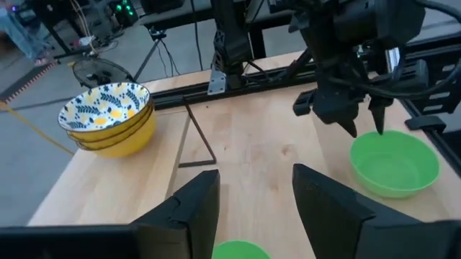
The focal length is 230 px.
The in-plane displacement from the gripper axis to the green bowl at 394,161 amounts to 26.5 cm right and 12.6 cm down.
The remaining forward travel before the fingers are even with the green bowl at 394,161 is 25.8 cm.
